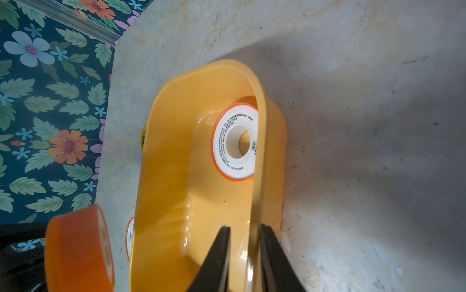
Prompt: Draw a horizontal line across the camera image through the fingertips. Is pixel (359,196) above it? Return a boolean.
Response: true

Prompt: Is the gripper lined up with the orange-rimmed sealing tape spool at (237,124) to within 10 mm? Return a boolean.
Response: false

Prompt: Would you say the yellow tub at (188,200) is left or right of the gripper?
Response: left

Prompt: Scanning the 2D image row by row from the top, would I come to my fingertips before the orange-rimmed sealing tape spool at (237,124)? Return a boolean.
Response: false

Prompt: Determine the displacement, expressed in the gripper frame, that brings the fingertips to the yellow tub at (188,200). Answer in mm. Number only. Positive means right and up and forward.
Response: (-69, -73, 99)

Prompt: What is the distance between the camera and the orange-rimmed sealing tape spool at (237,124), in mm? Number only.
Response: 156

